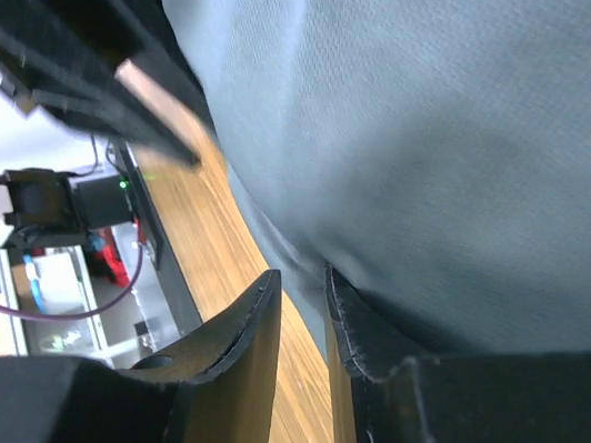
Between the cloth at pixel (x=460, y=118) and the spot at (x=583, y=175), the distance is 0.025 metres.
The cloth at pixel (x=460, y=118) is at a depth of 0.083 metres.
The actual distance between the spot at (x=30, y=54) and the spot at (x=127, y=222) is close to 0.373 metres.
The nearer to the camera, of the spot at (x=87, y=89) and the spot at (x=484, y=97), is the spot at (x=484, y=97).
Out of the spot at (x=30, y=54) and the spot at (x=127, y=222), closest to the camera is the spot at (x=30, y=54).
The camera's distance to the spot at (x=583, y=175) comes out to 0.068 metres.
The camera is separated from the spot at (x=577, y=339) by 0.077 metres.
